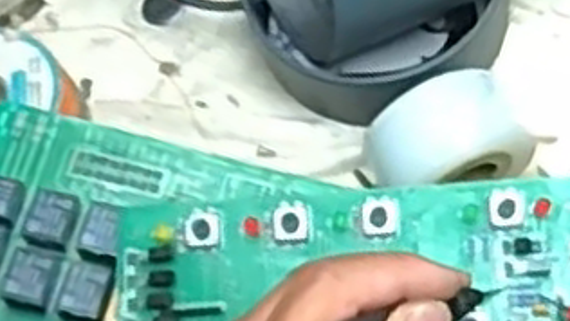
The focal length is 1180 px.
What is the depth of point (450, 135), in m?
0.436
